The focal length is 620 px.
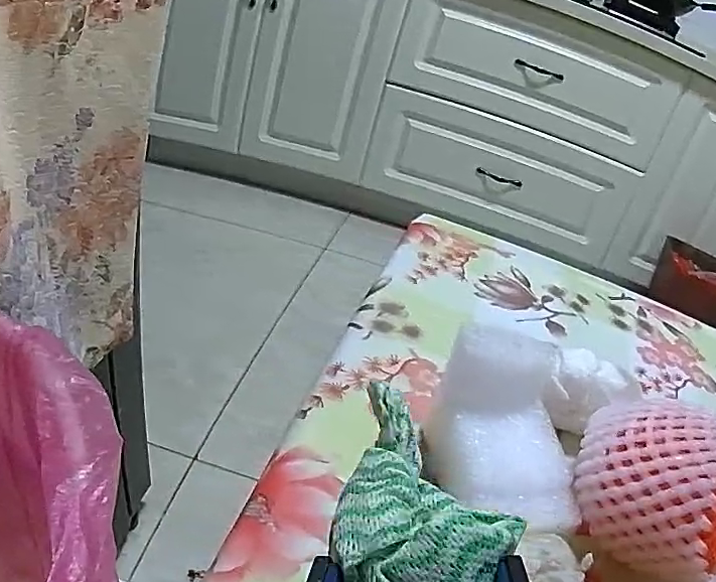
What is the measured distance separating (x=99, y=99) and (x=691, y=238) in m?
1.61

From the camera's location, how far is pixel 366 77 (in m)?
1.64

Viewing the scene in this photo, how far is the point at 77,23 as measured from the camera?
0.39 m

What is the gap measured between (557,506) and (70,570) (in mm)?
203

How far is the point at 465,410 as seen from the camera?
10.96 inches

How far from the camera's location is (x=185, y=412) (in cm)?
110.9

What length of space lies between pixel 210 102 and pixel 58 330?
1457mm

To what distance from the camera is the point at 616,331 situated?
44.1cm

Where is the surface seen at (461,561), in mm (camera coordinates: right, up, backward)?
(19, -49, -104)

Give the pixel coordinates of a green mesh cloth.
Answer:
(409,577)

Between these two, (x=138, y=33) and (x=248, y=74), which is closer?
(x=138, y=33)

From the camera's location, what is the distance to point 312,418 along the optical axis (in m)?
0.30

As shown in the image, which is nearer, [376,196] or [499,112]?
[499,112]

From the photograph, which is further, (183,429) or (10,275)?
(183,429)

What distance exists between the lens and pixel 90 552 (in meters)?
0.13

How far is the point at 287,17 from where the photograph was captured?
5.249 feet

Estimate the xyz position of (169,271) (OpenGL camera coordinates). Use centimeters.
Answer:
(-45.7, 6.1, -147.2)

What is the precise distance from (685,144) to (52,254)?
1.55 metres
